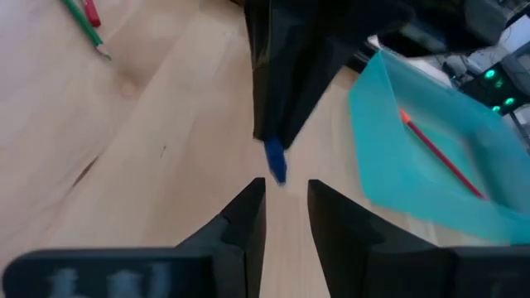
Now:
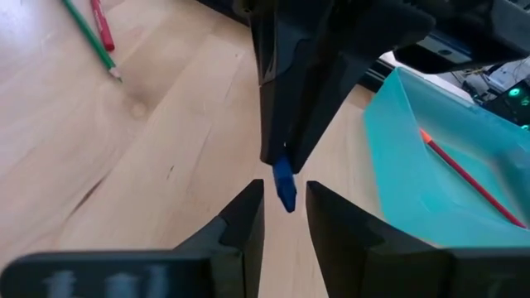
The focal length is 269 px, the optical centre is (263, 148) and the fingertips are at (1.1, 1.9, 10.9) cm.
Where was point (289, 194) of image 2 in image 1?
[280, 170]
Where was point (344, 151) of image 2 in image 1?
[328, 129]
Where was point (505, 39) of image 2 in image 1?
[476, 30]
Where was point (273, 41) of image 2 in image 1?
[268, 27]
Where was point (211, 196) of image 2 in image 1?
[204, 174]
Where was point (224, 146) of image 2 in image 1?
[214, 126]
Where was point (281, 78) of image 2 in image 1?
[273, 62]
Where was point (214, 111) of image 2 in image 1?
[202, 90]
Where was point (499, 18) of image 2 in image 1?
[471, 11]
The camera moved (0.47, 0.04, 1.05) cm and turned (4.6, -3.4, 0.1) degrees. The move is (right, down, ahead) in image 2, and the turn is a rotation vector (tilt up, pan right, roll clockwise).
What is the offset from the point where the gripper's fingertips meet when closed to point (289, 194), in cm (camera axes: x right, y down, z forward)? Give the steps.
Same point in image 1: (280, 170)
Lens distortion: small
Corrected for the turn = (280, 170) rotated by (-4.6, 3.4, -0.1) degrees = (296, 192)
Shift in x = 296 - 289 = 7 px, too small to triangulate
Depth by eye ≈ 10.3 cm
Right of the camera = (x - centre x) × depth / focal length = (289 - 263) × 10.3 / 269 = 1.0 cm
Down from the camera = (y - centre y) × depth / focal length = (194 - 148) × 10.3 / 269 = 1.8 cm
Offset = (right, down, depth) - fingertips = (1.0, 1.8, 10.3) - (1.1, 1.9, 10.9) = (-0.1, -0.1, -0.6) cm
Is that point where the fingertips would close? yes
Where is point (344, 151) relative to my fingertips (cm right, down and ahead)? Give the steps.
Same point in image 1: (328, 129)
Lens distortion: small
Corrected for the turn = (328, 129) rotated by (-4.6, 3.4, -0.1) degrees = (345, 150)
Shift in x = 345 - 344 = 1 px, too small to triangulate
Depth by eye ≈ 29.1 cm
Right of the camera = (x - centre x) × depth / focal length = (344 - 263) × 29.1 / 269 = 8.8 cm
Down from the camera = (y - centre y) × depth / focal length = (151 - 148) × 29.1 / 269 = 0.3 cm
Offset = (right, down, depth) - fingertips = (8.8, 0.3, 29.1) - (1.1, 1.9, 10.9) = (7.7, -1.6, 18.2) cm
Is that point where the fingertips would close? no
